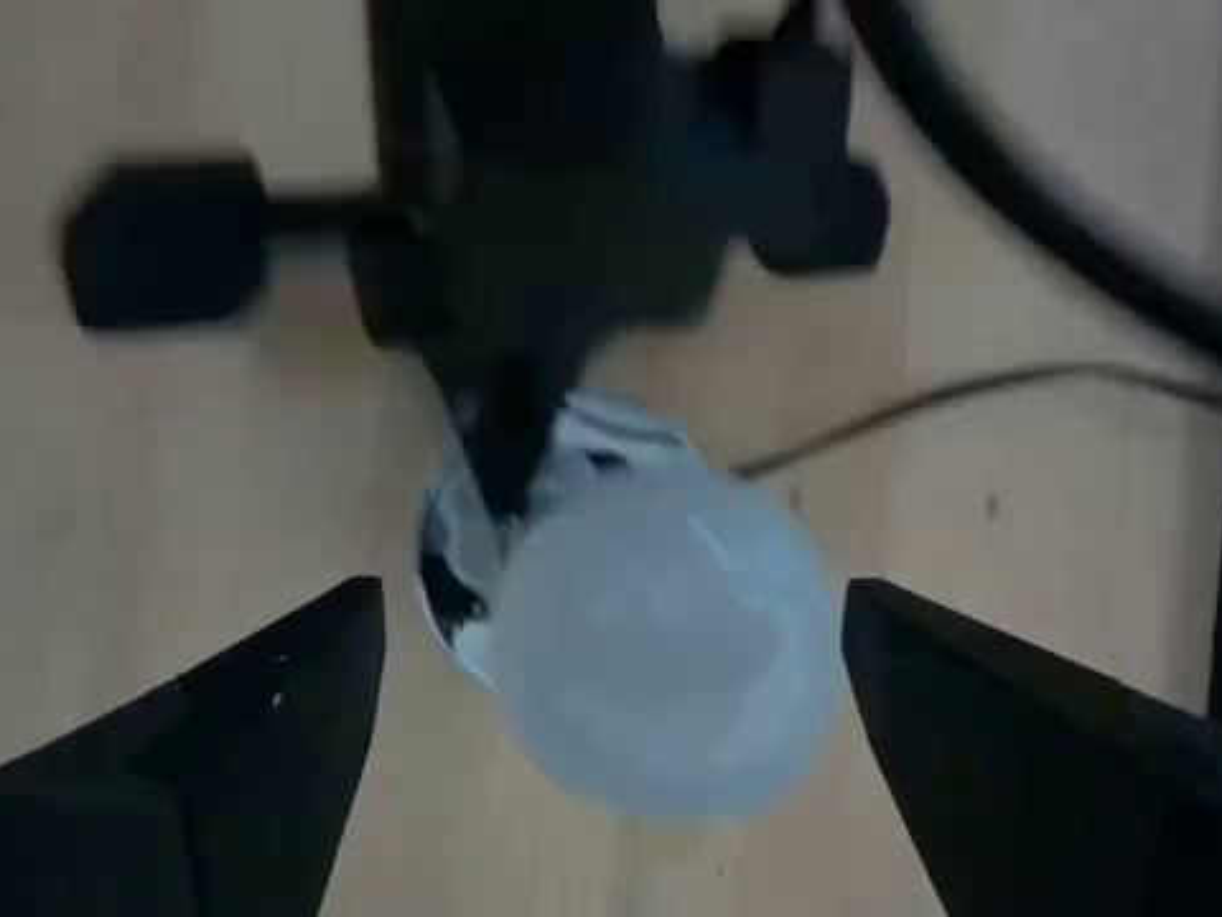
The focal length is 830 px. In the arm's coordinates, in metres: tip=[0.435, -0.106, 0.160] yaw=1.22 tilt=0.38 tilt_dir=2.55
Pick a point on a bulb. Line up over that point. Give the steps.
Bulb: at (663, 653)
Going straight down, the gripper lands at: (578, 571)
Gap right in the picture ≈ 0.014 m
Gap up in the picture ≈ -0.014 m
Picture right, in the arm's axes = (cos(yaw), sin(yaw)) = (cos(1.22), sin(1.22)) = (0.344, 0.939)
Picture up, in the arm's axes = (-sin(yaw), cos(yaw)) = (-0.939, 0.344)
Move = gap right * picture right + gap up * picture up = 0.014 * (0.344, 0.939) + (-0.014) * (-0.939, 0.344) = (0.018, 0.008) m
Target = tip + move = (0.435, -0.106) + (0.018, 0.008) = (0.453, -0.098) m
Distance to move = sqrt(0.018^2 + 0.008^2) = 0.01970 m
Lined up to begin with (within 0.02 m)? 0.01970 < 0.02, so yes
